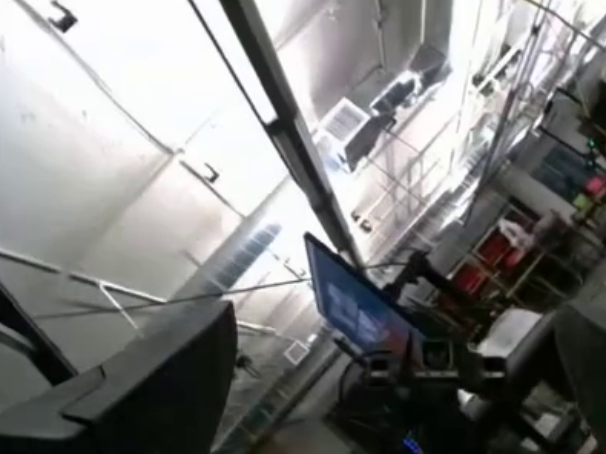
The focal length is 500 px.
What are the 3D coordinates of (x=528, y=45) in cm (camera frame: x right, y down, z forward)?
(180.4, -145.4, 382.6)

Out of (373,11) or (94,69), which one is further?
(373,11)

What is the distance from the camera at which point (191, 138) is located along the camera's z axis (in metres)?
2.734

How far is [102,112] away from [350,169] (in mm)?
1715

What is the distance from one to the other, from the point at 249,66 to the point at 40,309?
1.770m

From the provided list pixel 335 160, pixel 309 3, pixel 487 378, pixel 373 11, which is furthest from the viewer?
pixel 335 160

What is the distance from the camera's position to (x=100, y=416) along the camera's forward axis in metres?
0.062

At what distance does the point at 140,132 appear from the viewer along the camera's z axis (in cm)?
248.6

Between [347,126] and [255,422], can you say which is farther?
[255,422]

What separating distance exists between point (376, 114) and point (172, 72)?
4.988 feet

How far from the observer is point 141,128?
2.464 meters

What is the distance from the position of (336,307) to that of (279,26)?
1781mm

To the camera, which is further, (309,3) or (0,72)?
(309,3)

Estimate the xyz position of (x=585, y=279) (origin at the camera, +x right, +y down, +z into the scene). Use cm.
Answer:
(229.7, 43.0, 381.7)

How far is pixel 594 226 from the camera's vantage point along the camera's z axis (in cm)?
336.0

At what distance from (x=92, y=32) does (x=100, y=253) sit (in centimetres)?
123.1

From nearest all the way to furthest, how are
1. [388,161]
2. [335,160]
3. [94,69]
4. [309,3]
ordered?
[94,69] → [309,3] → [335,160] → [388,161]

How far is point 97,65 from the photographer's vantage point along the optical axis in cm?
210.9

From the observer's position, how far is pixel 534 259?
4.026 m

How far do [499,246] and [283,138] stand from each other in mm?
2795

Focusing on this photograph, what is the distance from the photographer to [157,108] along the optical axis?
8.048ft

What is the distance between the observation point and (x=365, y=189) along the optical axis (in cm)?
419.4

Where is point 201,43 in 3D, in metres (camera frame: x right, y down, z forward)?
(-0.470, -0.862, 2.398)
